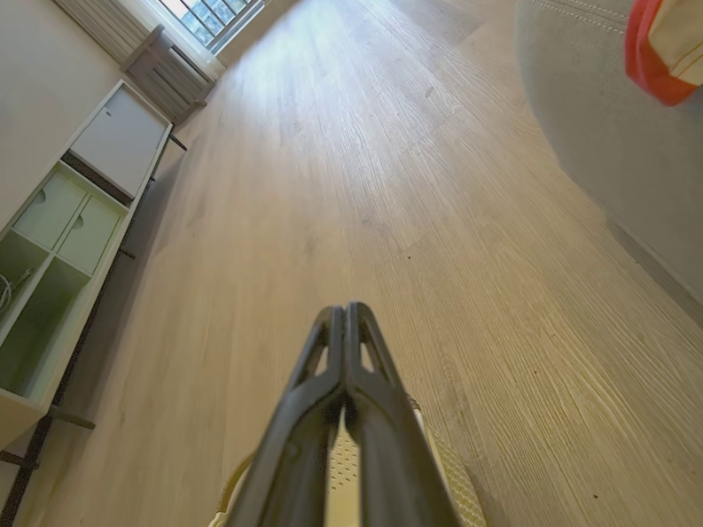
In terms of distance to the camera, between the point at <432, 117> and the point at <108, 195> the larger belongs to the point at <108, 195>.
In terms of distance to the camera, between the point at <348, 56> and the point at <191, 416> the larger belongs to the point at <348, 56>.
In terms of distance to the camera, between the point at <111, 15> and the point at <175, 468> the larger belongs to the point at <111, 15>.
Measured in 3D, the distance from the point at <108, 195> to the point at <79, 24> is 2.3 meters.
